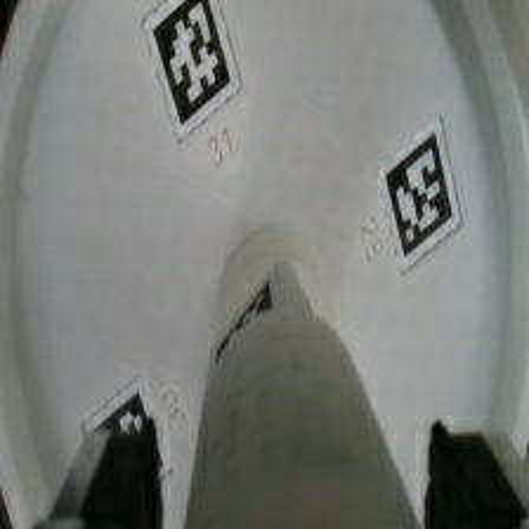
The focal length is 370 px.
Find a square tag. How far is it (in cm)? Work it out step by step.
Position in the image: (416, 187)
Edge pixels: (382, 204), (454, 188)
Size in pixels = √((454 - 382)² + (204 - 188)²) = 74 px
Real size ≈ 2.7 cm
Depth = focal length × real size / size in pixels = 370 × 2.7 / 74 = 13.5 cm
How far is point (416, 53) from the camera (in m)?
0.133
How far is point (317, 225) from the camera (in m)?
0.139
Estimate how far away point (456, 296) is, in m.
0.146
